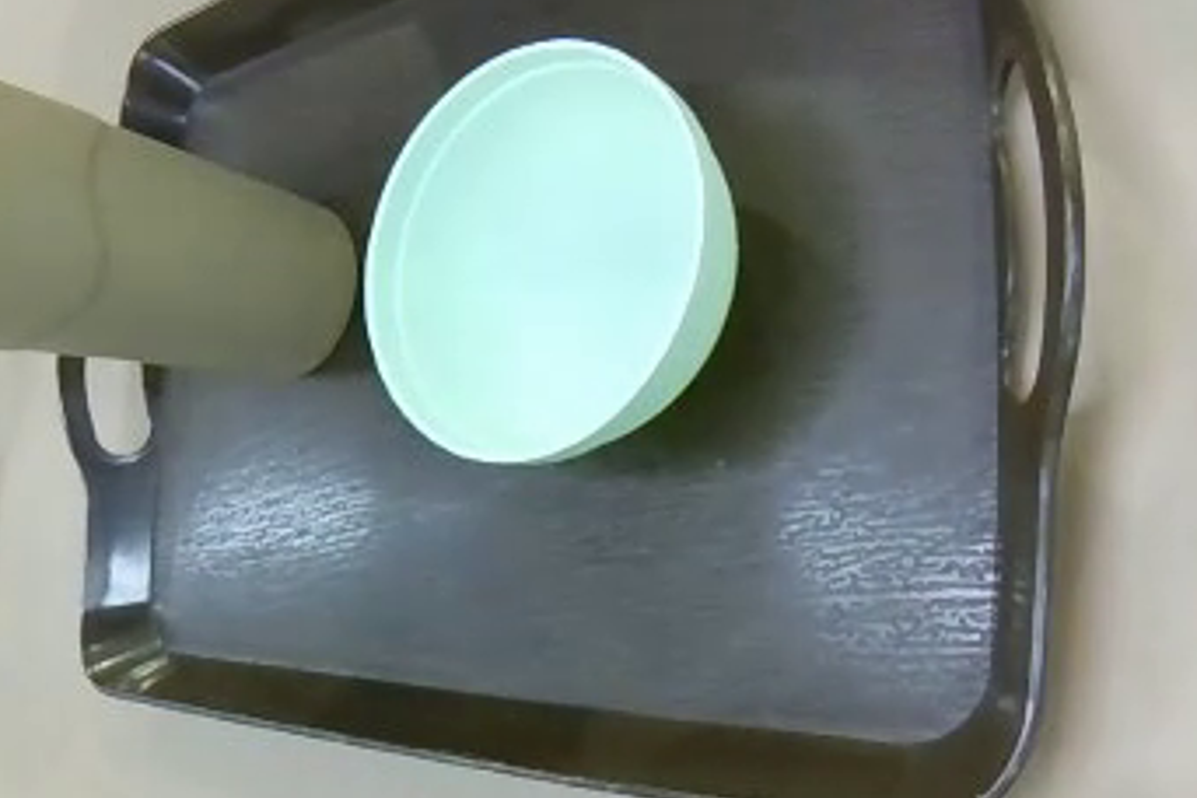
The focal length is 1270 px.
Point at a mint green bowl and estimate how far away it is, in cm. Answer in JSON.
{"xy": [551, 250], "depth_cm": 37.2}
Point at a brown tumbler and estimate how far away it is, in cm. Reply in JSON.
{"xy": [99, 225], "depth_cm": 36.9}
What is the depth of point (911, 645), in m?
0.302
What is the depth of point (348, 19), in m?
0.465
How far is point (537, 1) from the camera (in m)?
0.399
